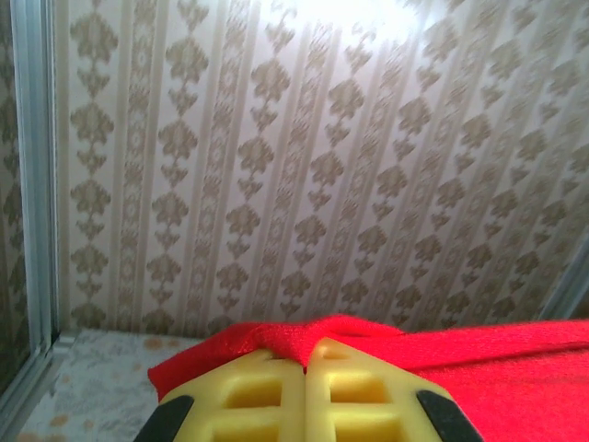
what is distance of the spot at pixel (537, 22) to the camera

64.8 cm.

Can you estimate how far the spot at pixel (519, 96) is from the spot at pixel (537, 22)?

12.7 cm.

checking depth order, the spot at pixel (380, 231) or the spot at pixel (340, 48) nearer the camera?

The spot at pixel (340, 48).

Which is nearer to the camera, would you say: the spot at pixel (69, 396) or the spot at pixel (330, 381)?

The spot at pixel (330, 381).

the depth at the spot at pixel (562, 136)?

75.2 cm.

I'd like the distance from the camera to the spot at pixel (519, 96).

70.1 cm.

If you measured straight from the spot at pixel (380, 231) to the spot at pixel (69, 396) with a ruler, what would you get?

65.7 cm.

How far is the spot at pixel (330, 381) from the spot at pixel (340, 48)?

64.2 cm.

